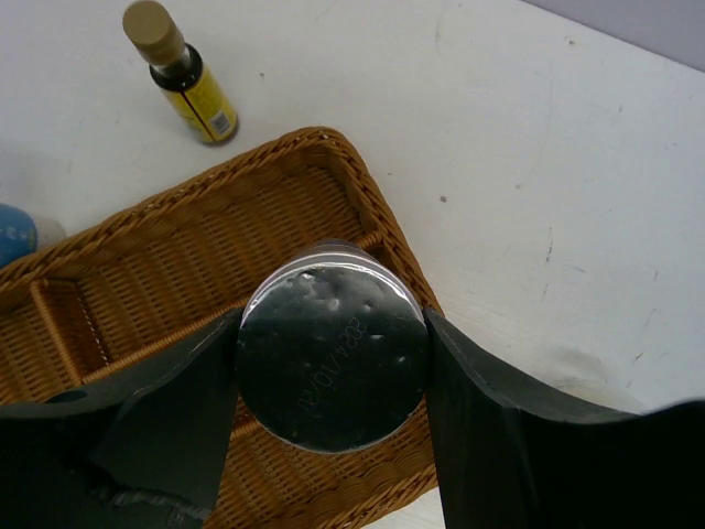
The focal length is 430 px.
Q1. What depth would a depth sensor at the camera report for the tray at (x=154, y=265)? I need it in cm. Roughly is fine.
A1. 38 centimeters

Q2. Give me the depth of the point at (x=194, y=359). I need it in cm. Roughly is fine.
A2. 10 centimeters

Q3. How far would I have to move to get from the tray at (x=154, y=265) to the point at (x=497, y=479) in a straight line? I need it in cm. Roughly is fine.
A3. 37 centimeters

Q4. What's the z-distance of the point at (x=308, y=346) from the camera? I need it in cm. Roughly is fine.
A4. 12 centimeters

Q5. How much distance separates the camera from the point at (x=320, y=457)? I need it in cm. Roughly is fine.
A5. 37 centimeters

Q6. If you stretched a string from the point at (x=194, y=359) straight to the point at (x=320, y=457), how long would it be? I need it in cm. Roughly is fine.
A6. 31 centimeters

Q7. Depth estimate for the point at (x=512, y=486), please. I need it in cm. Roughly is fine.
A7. 6 centimeters

